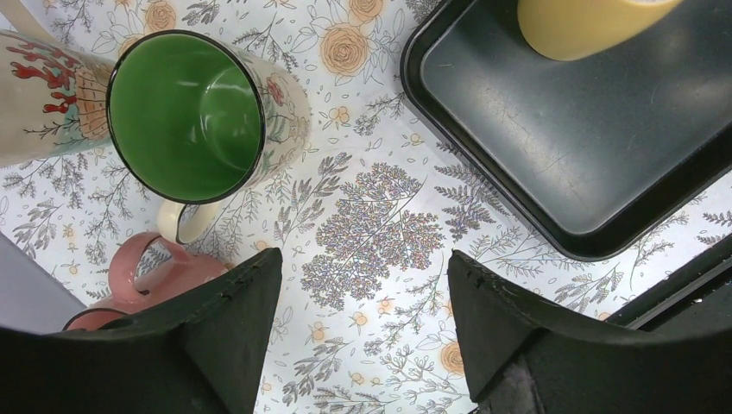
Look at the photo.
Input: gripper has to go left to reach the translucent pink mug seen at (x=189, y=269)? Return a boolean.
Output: True
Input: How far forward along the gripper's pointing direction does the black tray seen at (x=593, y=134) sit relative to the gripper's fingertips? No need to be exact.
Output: About 16 cm.
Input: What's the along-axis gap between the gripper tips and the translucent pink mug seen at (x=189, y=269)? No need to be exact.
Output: Estimated 8 cm.
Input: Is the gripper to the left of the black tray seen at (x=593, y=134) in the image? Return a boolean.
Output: True
